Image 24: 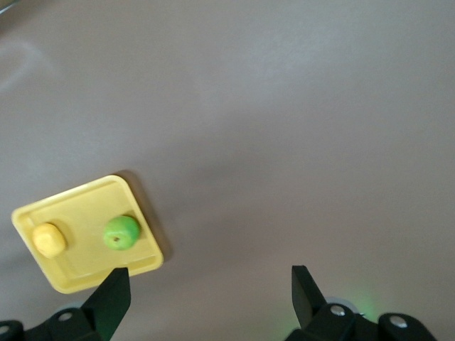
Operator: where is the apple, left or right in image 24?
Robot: left
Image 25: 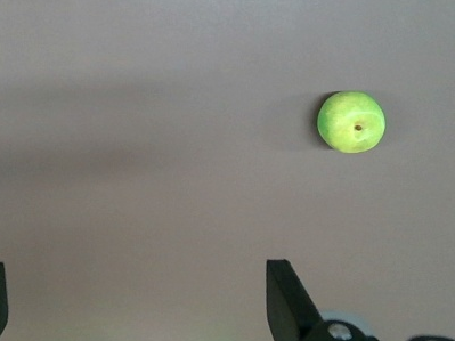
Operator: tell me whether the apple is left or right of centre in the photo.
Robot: right
